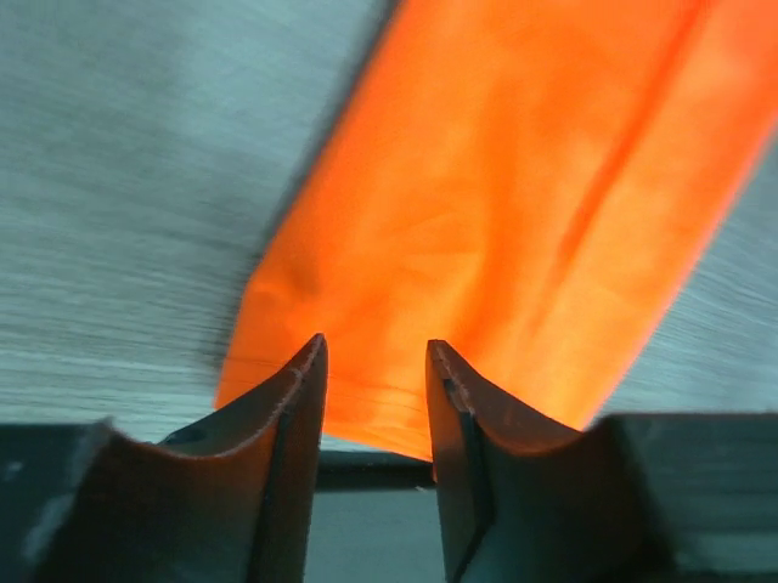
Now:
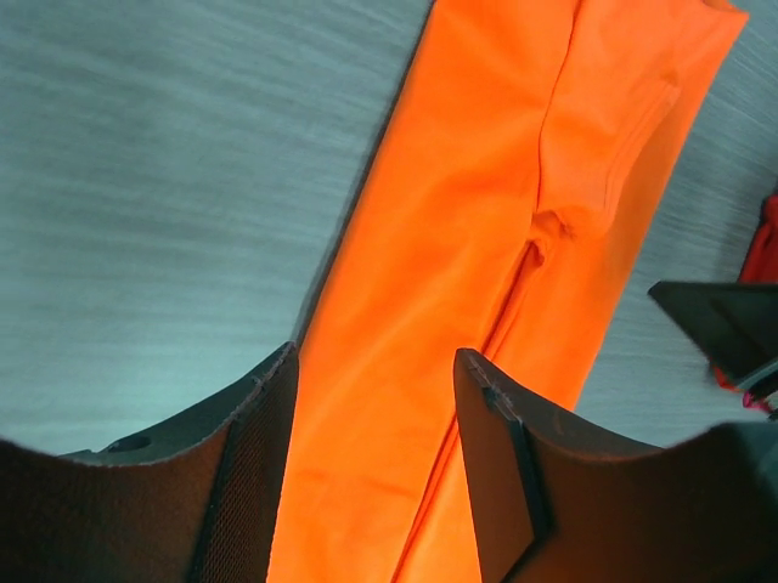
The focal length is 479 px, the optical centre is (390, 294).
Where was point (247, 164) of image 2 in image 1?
out of view
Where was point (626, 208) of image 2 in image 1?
out of view
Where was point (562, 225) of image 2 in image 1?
out of view
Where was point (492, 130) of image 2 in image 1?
out of view
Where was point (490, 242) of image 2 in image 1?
out of view
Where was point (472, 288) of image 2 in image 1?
out of view
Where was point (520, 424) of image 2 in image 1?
on the gripper
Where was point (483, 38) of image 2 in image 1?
out of view
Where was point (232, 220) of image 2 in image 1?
out of view
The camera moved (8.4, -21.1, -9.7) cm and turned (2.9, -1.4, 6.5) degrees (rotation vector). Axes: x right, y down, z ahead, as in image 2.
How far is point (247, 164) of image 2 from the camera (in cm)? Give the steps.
Match in image 1: out of view, so can't triangulate
Depth: about 22.1 cm
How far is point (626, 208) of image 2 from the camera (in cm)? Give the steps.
Match in image 1: out of view, so can't triangulate
Depth: about 34.4 cm
